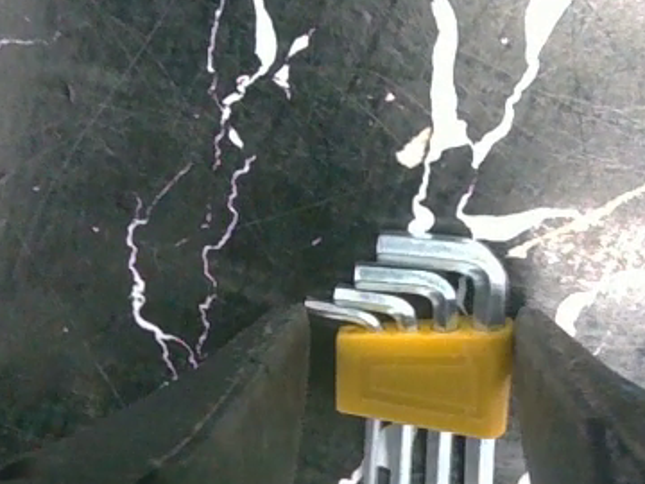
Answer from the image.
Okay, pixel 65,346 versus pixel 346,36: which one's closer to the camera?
Pixel 346,36
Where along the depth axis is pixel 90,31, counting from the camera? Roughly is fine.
0.14 m
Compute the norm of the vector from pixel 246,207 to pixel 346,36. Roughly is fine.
0.04 m
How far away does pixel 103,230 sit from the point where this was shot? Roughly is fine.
0.15 m
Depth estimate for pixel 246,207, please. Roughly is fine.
0.15 m
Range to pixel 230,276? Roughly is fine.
0.15 m
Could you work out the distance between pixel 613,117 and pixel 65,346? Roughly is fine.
0.11 m
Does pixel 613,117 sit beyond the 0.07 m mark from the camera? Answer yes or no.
Yes
